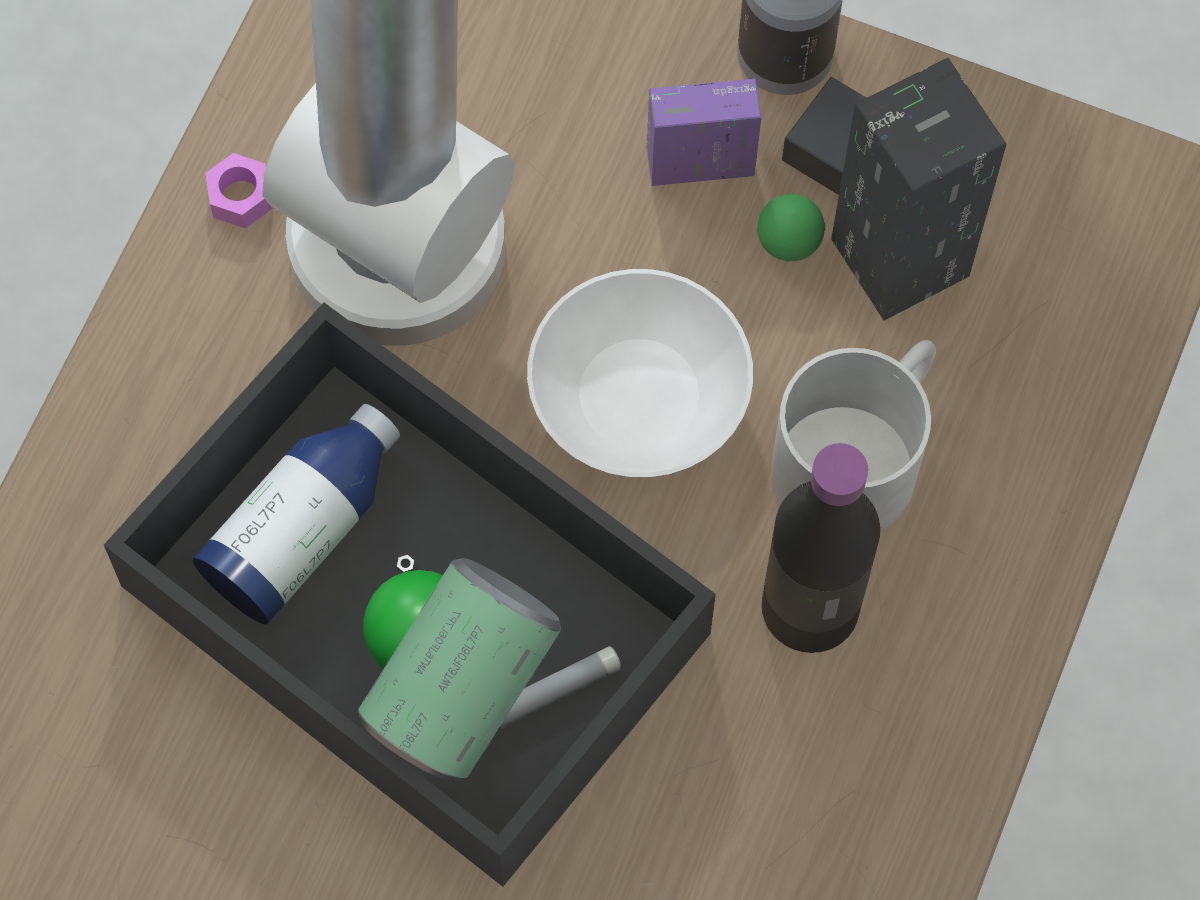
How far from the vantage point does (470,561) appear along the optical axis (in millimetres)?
1773

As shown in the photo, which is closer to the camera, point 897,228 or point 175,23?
point 897,228

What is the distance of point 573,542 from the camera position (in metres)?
1.88

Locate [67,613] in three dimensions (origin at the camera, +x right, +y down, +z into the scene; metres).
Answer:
(-0.324, 0.099, 1.868)

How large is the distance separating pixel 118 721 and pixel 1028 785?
1138 millimetres

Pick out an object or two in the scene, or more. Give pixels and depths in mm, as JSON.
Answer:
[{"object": "ball", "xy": [791, 227], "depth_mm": 1921}, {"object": "nut", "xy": [233, 174], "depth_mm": 1966}]

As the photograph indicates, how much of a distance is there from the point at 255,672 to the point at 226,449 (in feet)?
0.47

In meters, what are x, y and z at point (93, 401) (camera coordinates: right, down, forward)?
(-0.316, -0.030, 1.919)

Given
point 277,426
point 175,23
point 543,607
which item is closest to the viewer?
point 543,607

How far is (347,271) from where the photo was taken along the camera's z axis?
1.92 metres

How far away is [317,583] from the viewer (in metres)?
1.87

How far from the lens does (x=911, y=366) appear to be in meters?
1.85

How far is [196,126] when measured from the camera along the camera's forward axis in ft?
6.53

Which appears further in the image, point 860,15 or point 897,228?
point 860,15

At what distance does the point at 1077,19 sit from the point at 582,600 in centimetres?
136.5

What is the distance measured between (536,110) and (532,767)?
442mm

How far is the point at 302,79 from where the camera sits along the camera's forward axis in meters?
2.00

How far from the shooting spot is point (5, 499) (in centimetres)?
189.5
